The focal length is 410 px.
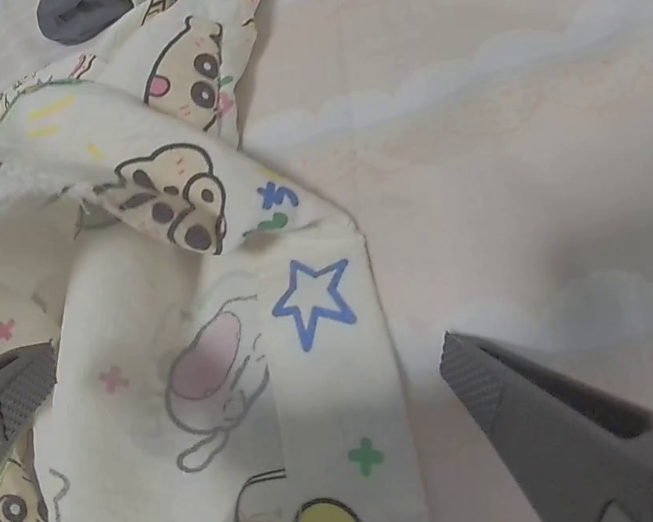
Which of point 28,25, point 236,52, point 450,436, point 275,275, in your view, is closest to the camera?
point 450,436

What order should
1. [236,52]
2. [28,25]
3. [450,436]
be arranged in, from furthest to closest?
1. [28,25]
2. [236,52]
3. [450,436]

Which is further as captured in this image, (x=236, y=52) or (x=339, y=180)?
(x=236, y=52)

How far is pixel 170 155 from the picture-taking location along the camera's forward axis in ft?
0.361

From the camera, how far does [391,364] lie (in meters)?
0.103

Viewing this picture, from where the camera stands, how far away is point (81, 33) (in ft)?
0.775

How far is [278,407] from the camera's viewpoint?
0.361 feet

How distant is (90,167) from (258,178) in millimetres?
49

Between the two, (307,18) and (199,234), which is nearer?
(199,234)

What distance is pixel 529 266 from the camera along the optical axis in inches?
3.83

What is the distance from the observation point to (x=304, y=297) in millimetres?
114

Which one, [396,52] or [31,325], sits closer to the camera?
[31,325]

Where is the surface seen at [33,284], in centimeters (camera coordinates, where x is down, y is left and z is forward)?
(1.2, 8.7, 10.8)

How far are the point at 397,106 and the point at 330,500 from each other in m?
0.109

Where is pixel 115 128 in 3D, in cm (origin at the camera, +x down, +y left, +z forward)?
(-3.8, 6.3, 10.8)

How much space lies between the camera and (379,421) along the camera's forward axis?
100mm

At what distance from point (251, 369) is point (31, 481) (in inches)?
3.81

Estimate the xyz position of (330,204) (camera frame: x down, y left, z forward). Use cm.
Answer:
(-1.6, -0.1, 11.9)

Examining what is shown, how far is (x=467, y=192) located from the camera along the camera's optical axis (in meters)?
0.107

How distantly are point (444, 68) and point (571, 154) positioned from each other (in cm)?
4.7

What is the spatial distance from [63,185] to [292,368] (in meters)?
0.076

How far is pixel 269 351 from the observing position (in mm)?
115

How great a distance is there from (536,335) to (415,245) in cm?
3.6
